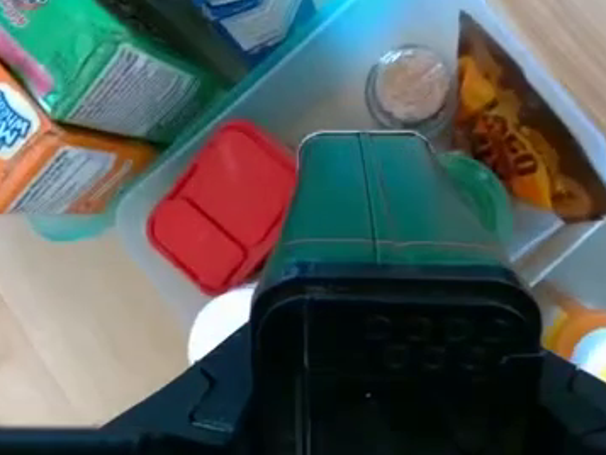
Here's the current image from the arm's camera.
Could you check if the spot at pixel <348, 238> is closer to the camera than 14 cm? Answer yes or no.
Answer: Yes
As seen in the photo, which lies farther from the camera: the spot at pixel <428, 387> or the spot at pixel <157, 360>?
Answer: The spot at pixel <157, 360>
Give me the direct distance from the spot at pixel <157, 360> to the spot at pixel <600, 124>.
Answer: 27.2 cm
From the spot at pixel <104, 303>, how far is the spot at pixel <348, 238>?
Answer: 28.3 cm
